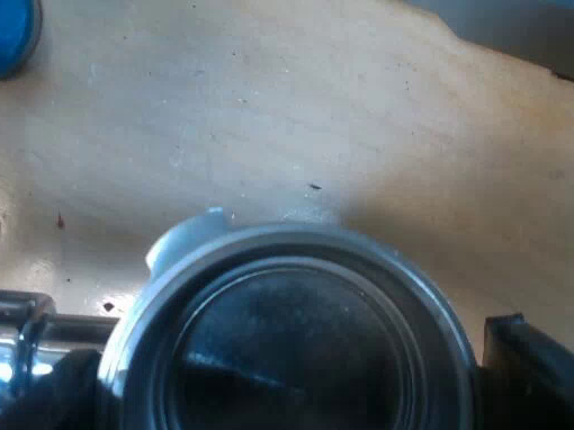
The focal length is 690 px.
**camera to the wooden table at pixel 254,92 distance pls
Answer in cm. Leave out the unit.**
26.2

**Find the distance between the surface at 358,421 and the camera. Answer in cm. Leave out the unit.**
11.7

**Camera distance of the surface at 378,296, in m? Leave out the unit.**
0.117

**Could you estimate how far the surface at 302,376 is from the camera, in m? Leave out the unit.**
0.117

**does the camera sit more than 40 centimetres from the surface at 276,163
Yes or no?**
no

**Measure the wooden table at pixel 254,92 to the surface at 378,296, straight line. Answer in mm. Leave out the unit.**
160

